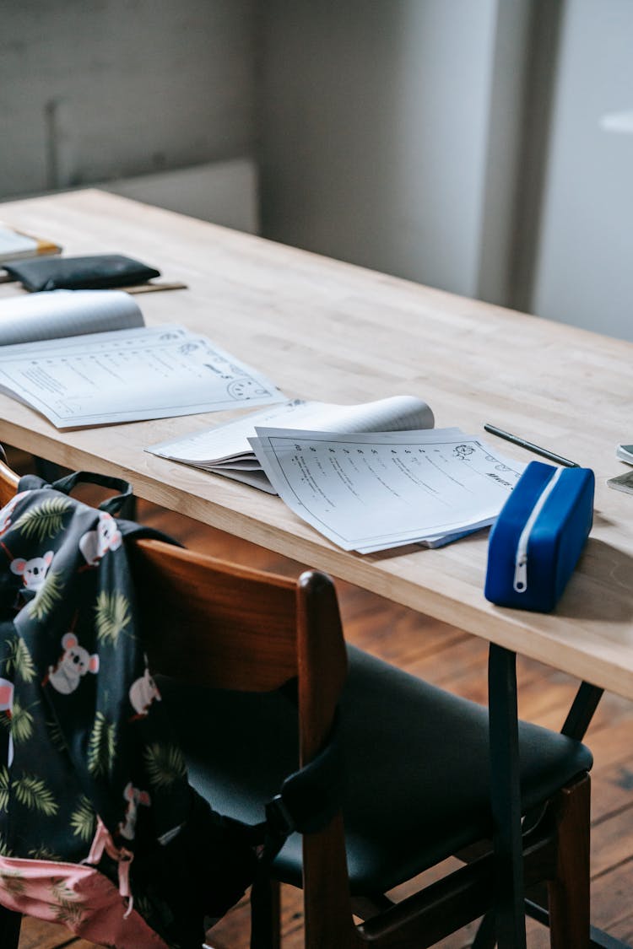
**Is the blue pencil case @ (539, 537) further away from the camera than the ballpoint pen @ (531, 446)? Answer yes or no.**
no

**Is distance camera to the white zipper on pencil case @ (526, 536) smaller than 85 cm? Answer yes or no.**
no

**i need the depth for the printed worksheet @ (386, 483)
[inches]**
64.2 in

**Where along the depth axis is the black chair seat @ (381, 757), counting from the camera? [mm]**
1614 mm

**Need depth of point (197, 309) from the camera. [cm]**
220.0 cm

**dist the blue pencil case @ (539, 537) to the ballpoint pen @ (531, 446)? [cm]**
32.9 cm

